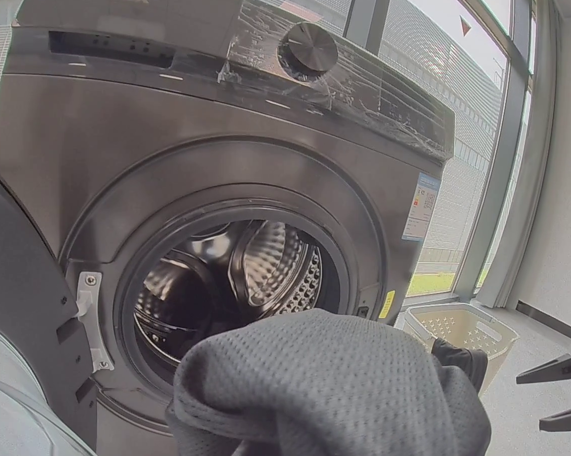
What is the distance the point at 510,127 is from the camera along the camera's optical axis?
1.476m

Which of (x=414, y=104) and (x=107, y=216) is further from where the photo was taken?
(x=414, y=104)

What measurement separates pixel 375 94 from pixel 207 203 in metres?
0.238

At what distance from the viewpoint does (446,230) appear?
155.1cm

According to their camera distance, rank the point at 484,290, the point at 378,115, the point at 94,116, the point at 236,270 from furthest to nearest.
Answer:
the point at 484,290, the point at 236,270, the point at 378,115, the point at 94,116

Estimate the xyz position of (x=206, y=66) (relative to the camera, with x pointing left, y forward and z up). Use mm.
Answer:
(75, 213, 147)

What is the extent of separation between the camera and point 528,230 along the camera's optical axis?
1.528 metres

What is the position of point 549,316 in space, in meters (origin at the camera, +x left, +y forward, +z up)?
(-2.088, 1.384, -0.706)

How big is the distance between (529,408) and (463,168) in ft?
4.627

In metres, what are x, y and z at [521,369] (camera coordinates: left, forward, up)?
(-1.209, 0.913, -0.742)

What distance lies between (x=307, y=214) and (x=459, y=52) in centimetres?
167.5

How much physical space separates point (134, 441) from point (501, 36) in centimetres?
261.6

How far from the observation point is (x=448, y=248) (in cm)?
162.0

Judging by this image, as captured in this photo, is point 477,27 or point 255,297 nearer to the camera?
point 255,297

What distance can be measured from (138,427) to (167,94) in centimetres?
43.2

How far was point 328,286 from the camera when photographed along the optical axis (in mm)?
390

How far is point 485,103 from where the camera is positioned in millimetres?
1378

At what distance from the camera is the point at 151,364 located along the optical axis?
0.304 m

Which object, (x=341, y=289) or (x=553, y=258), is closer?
(x=341, y=289)

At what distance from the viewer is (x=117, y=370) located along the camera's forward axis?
27.1 centimetres

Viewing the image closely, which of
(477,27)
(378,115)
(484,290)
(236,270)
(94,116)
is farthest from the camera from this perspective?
(484,290)

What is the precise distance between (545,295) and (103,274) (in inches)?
101.96

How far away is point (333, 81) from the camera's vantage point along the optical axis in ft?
0.863
